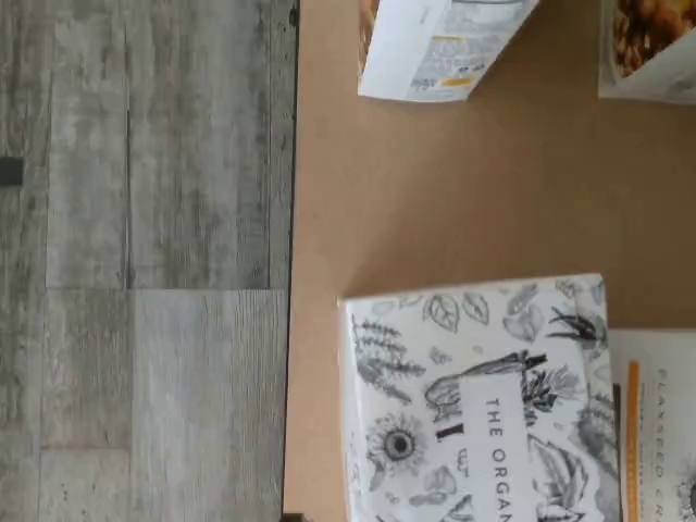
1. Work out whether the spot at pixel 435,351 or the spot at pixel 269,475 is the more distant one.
spot at pixel 269,475
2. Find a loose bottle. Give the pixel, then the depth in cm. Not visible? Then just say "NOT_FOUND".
NOT_FOUND
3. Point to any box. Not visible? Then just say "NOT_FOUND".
479,402
